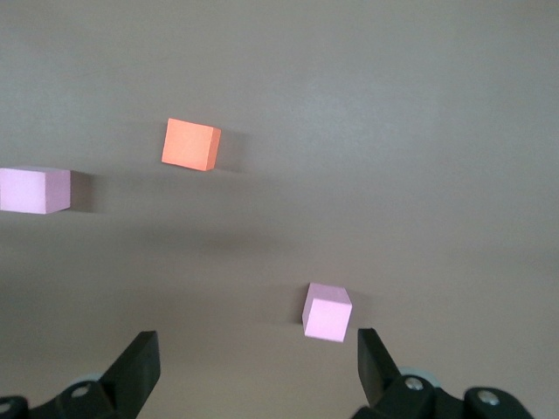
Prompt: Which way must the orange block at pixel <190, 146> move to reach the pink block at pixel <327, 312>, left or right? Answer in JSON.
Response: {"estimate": "right"}

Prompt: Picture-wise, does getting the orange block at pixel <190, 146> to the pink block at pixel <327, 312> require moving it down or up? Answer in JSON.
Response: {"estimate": "down"}

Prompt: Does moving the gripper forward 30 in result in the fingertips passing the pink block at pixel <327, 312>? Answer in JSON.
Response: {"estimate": true}

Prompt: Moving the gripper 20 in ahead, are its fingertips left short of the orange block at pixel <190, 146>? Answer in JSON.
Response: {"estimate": false}

